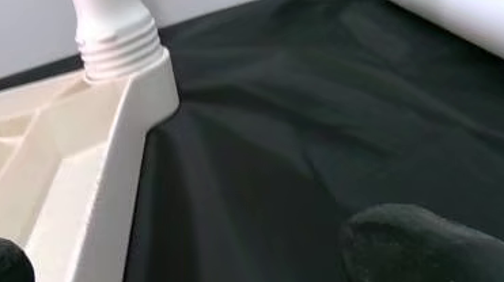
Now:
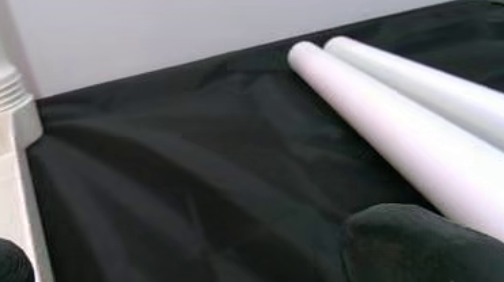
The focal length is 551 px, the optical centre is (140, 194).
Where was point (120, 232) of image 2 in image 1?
[219, 175]
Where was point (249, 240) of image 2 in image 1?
[386, 173]
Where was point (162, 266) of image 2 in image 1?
[282, 208]
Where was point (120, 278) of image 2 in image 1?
[232, 225]
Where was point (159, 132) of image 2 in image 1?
[238, 72]
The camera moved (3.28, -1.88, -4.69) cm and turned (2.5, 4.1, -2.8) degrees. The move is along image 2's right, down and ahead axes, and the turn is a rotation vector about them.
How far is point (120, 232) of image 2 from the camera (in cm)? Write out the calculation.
Match in image 1: (219, 175)
Lens distortion: small
Corrected for the turn = (219, 175) rotated by (-2.5, -4.1, 2.8) degrees = (179, 202)
Disparity in x = 179 − 120 = 59 px
Pixels from centre = 179 − 140 = 39 px
Depth = (focal length × move right − pixels from centre × move ahead) ÷ disparity = (551 × 3.28 − 39 × (-4.69)) ÷ 59 = (1807.28 − (-182.91)) ÷ 59 = 1990.19 ÷ 59 = 33.7 cm
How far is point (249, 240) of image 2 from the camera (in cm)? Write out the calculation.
Match in image 1: (386, 173)
Lens distortion: small
Corrected for the turn = (386, 173) rotated by (-2.5, -4.1, 2.8) degrees = (340, 208)
Disparity in x = 340 − 249 = 91 px
Pixels from centre = 340 − 140 = 200 px
Depth = (focal length × move right − pixels from centre × move ahead) ÷ disparity = (551 × 3.28 − 200 × (-4.69)) ÷ 91 = (1807.28 − (-938)) ÷ 91 = 2745.28 ÷ 91 = 30.2 cm
